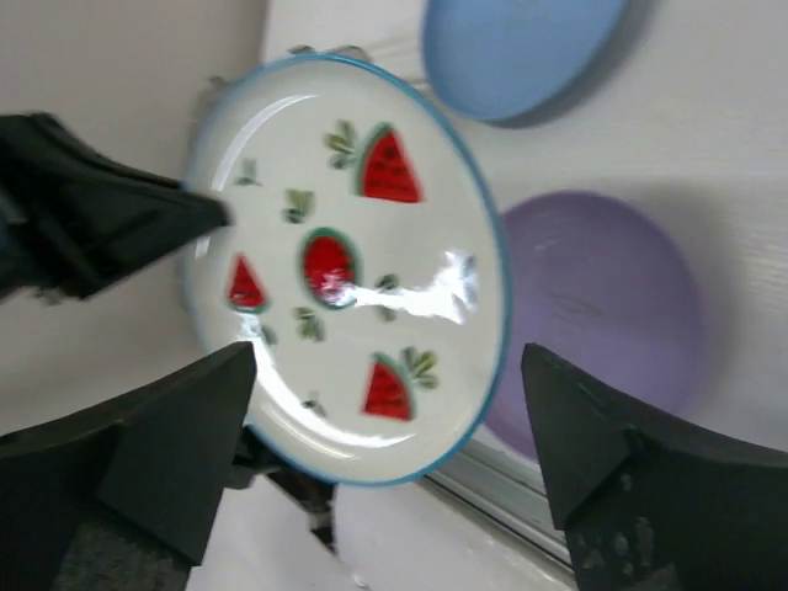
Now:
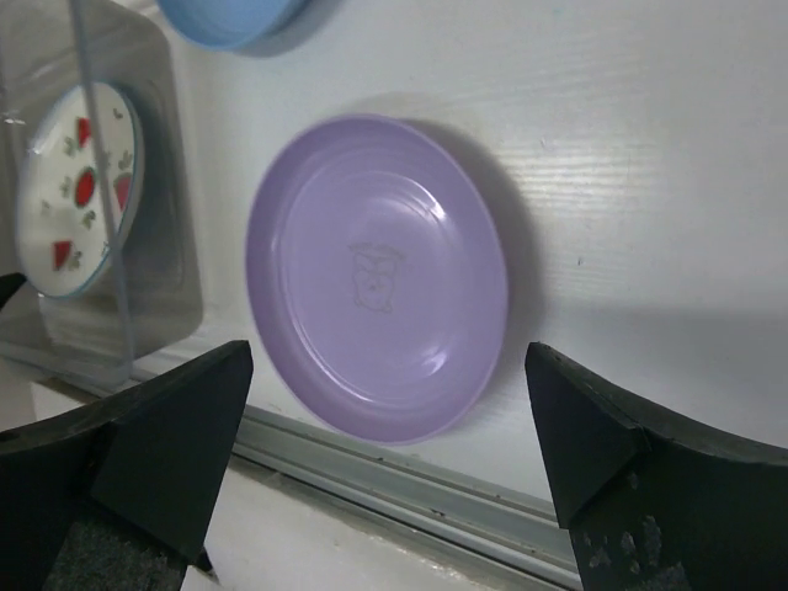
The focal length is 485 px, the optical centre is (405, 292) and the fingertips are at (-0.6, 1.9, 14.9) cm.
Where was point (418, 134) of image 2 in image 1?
[639, 214]
